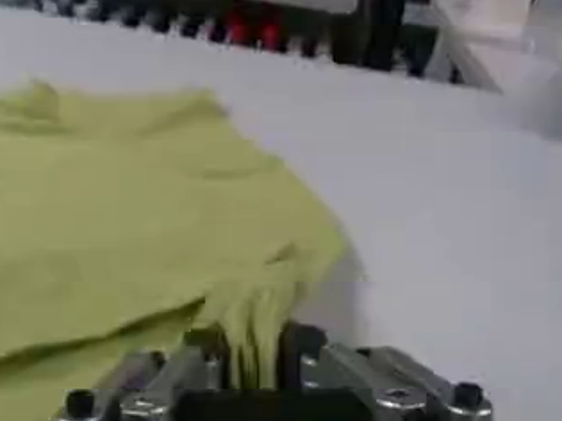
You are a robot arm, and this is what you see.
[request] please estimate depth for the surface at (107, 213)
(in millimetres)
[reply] 332 millimetres or so.
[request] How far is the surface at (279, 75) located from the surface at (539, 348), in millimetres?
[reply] Best guess: 374 millimetres.
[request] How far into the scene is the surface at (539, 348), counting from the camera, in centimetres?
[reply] Somewhere near 32 centimetres.
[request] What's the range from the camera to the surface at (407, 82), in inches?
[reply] Close to 25 inches.
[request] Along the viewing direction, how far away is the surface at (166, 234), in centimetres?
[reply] 33 centimetres, roughly.
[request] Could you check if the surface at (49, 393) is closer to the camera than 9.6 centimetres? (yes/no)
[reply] No.
